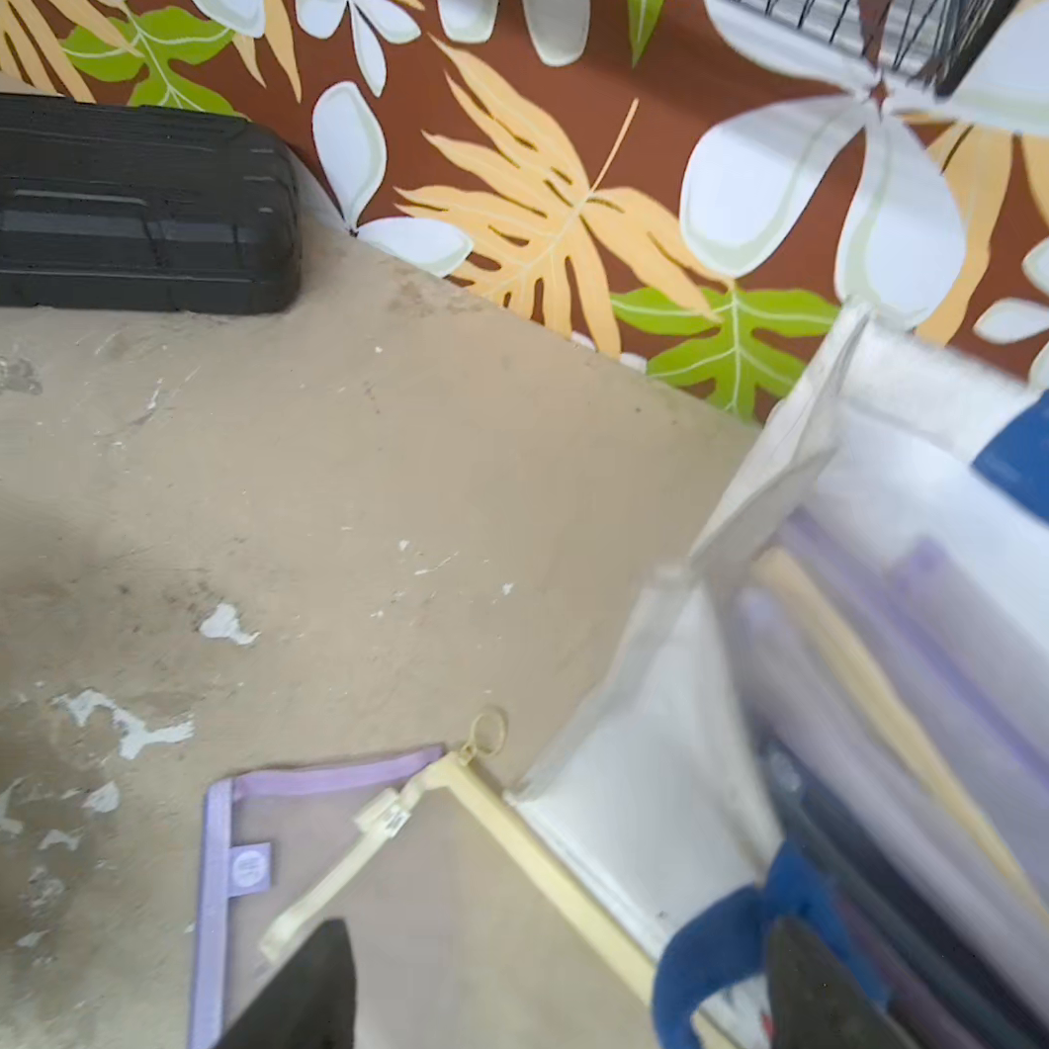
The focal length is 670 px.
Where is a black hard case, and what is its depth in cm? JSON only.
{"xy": [21, 198], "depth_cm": 41.2}
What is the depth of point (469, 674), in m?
0.389
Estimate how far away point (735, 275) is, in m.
0.476
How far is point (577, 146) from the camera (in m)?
0.453
